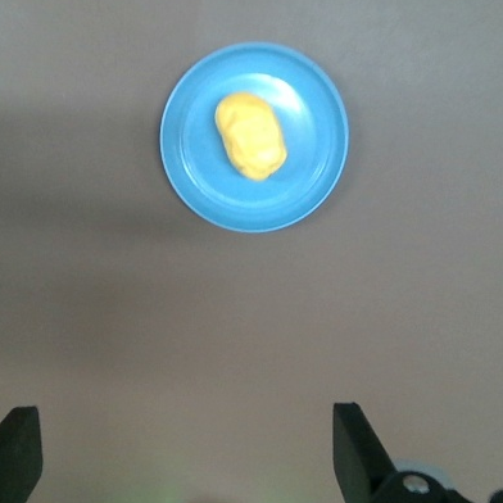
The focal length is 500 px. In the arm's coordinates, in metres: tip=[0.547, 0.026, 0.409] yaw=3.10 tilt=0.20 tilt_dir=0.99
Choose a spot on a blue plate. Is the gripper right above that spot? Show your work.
Blue plate: pixel (238, 203)
Where the gripper would land: (244, 182)
Error right in the picture ≈ -0.006 m
Error up in the picture ≈ -0.023 m
Picture right, in the arm's axes = (cos(yaw), sin(yaw)) = (cos(3.10), sin(3.10)) = (-0.999, 0.042)
Picture up, in the arm's axes = (-sin(yaw), cos(yaw)) = (-0.042, -0.999)
Move = error right * picture right + error up * picture up = -0.006 * (-0.999, 0.042) + (-0.023) * (-0.042, -0.999) = (0.007, 0.023) m
Goal = tip + move = (0.547, 0.026) + (0.007, 0.023) = (0.554, 0.049) m
Length of the move = sqrt(0.007^2 + 0.023^2) = 0.024 m
Lined up (within 0.02 m)? 0.024 >= 0.02, so no
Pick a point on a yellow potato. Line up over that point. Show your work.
Yellow potato: pixel (247, 121)
Where the gripper would land: (244, 182)
Error right in the picture ≈ 0.005 m
Error up in the picture ≈ 0.069 m
Picture right, in the arm's axes = (cos(yaw), sin(yaw)) = (cos(3.10), sin(3.10)) = (-0.999, 0.042)
Picture up, in the arm's axes = (-sin(yaw), cos(yaw)) = (-0.042, -0.999)
Move = error right * picture right + error up * picture up = 0.005 * (-0.999, 0.042) + 0.069 * (-0.042, -0.999) = (-0.008, -0.069) m
Goal = tip + move = (0.547, 0.026) + (-0.008, -0.069) = (0.539, -0.043) m
Length of the move = sqrt((-0.008)^2 + (-0.069)^2) = 0.069 m
Lined up already (within 0.02 m)? 0.069 >= 0.02, so no
